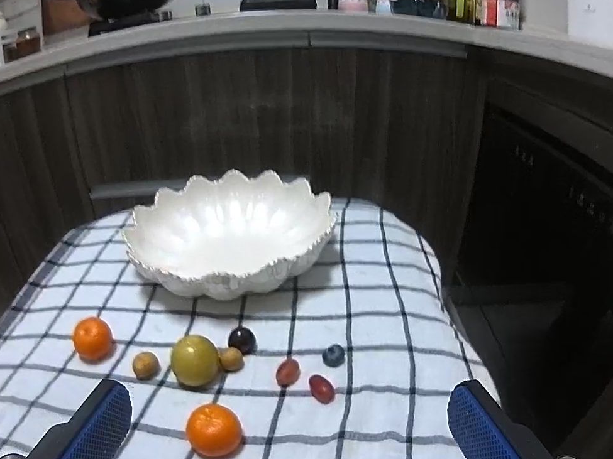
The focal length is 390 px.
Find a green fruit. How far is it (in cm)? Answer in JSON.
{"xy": [195, 355], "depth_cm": 33.5}
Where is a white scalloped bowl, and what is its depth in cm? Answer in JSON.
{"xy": [234, 235], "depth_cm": 57.4}
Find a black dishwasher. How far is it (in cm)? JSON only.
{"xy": [576, 221], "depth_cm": 46.5}
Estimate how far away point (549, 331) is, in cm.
55.4
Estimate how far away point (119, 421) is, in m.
0.096
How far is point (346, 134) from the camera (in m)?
0.832
